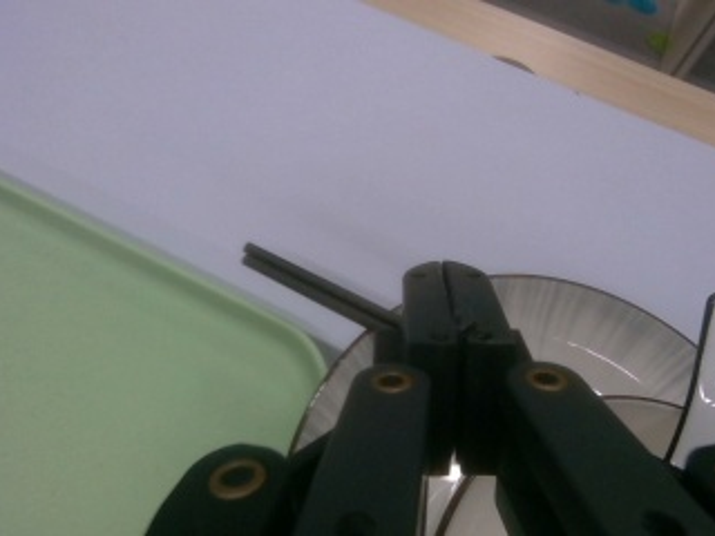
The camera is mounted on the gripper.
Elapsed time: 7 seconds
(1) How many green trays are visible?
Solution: There is one green tray.
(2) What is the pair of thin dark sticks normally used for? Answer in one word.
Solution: Eating
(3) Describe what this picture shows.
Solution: A dark gripper reaches over a clear ribbed dish with a dark rim, next to a light green tray and a pair of dark chopsticks on a pale surface.
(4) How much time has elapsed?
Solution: 7 seconds have elapsed.
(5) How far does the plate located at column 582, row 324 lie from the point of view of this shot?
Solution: 185 mm.
